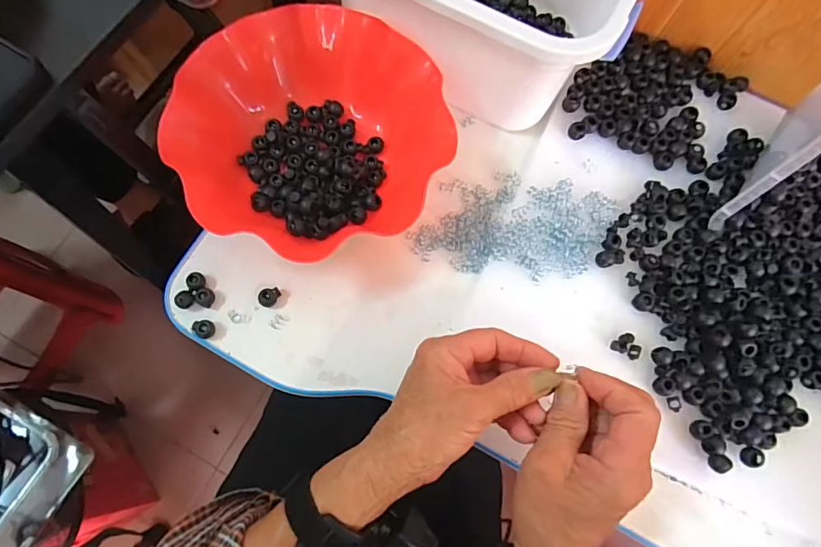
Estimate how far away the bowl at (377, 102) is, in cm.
40.2
